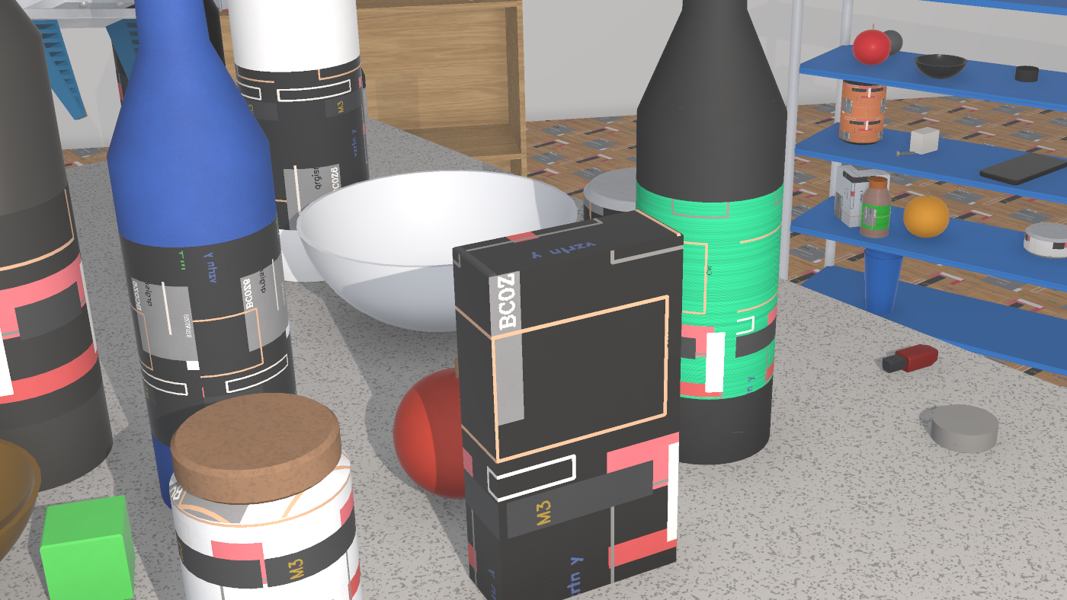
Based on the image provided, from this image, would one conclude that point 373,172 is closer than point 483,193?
No

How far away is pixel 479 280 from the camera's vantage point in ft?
1.756

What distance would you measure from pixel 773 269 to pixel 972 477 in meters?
0.153

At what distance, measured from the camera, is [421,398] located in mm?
664

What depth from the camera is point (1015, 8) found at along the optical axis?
1.962 m

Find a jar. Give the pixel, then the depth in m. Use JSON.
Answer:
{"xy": [264, 502], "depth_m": 0.490}

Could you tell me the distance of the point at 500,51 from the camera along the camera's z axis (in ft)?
9.196

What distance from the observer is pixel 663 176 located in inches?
25.89

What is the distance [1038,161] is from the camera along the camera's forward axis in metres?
2.144

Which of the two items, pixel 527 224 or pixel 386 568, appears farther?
pixel 527 224

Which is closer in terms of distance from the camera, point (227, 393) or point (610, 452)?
point (610, 452)

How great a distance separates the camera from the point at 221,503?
0.492m

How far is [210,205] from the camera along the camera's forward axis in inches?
24.00

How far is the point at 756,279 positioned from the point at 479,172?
33.8 centimetres

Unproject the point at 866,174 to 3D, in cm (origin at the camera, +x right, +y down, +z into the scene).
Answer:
(57.5, -21.7, 228.5)

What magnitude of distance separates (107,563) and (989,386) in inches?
19.90

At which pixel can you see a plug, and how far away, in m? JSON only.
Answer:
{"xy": [911, 359], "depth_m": 0.801}

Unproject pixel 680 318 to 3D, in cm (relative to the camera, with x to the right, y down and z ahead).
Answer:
(6.5, 0.8, 57.9)

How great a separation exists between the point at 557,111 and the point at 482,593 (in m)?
3.472
